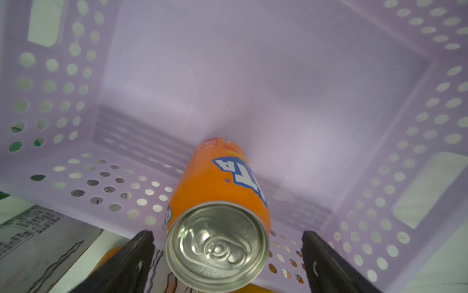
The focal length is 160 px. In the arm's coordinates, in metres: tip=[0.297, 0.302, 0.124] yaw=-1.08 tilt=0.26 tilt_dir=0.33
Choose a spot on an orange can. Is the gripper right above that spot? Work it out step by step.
Orange can: pixel (217, 222)
Going straight down, the gripper lands at: (228, 240)
Offset right in the image ≈ -0.006 m
Offset up in the image ≈ 0.017 m
Image right, in the arm's axes = (cos(yaw), sin(yaw)) = (cos(-1.08), sin(-1.08)) = (0.471, -0.882)
Image up, in the arm's axes = (-sin(yaw), cos(yaw)) = (0.882, 0.471)
Move = offset right · image right + offset up · image up = -0.006 · (0.471, -0.882) + 0.017 · (0.882, 0.471) = (0.012, 0.013) m
Goal = tip + move = (0.297, 0.302) + (0.012, 0.013) = (0.309, 0.315) m
Length of the move = √(0.012² + 0.013²) = 0.018 m
Lined up (within 0.02 m)? 0.018 < 0.02, so yes
